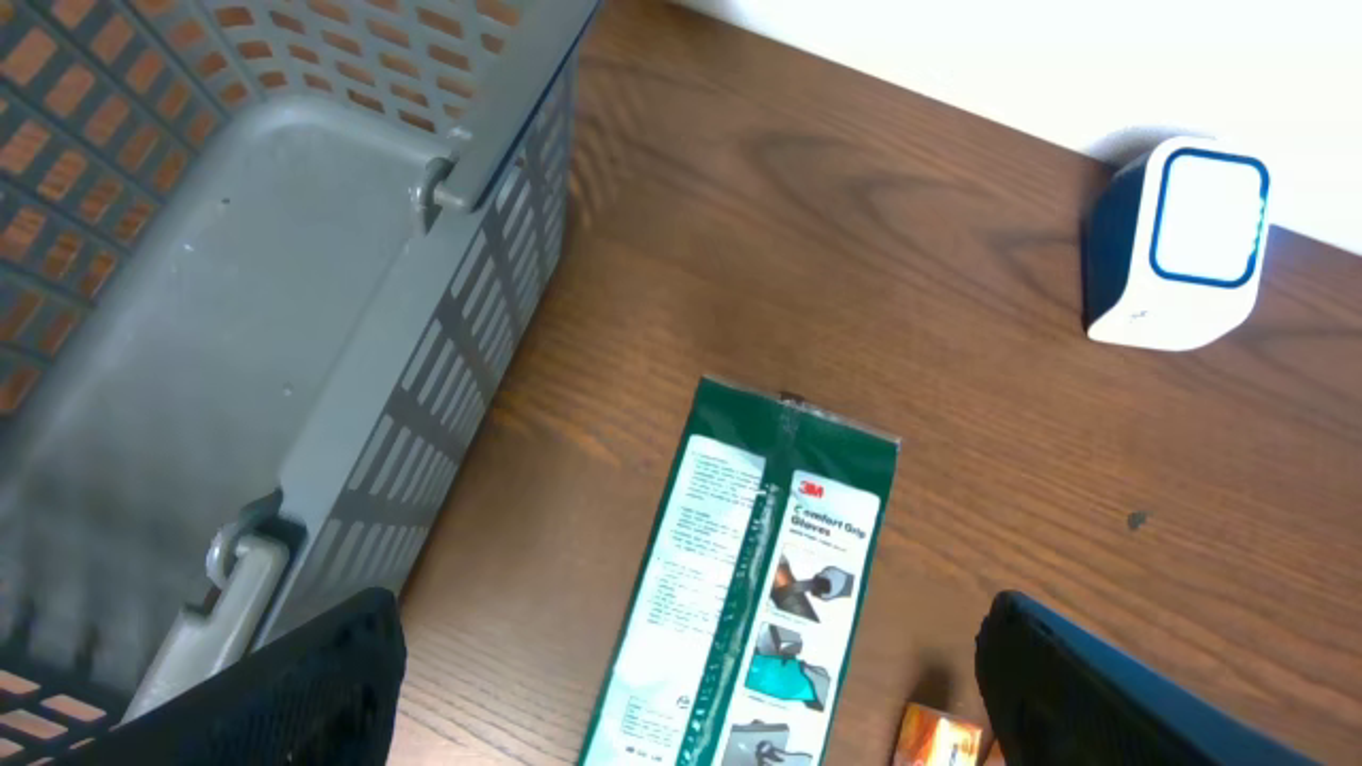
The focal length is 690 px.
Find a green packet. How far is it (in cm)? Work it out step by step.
Position in the image: (726, 673)
Edge pixels: (642, 568), (854, 630)
Apparent size = √((854 − 642)² + (630 − 568)²) = 221 px
Real size ≈ 13.5 cm
Distance = focal length × real size / apparent size = 690 × 13.5 / 221 = 42.1 cm
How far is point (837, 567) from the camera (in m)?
0.430
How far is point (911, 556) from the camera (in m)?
0.443
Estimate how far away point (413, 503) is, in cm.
31.4
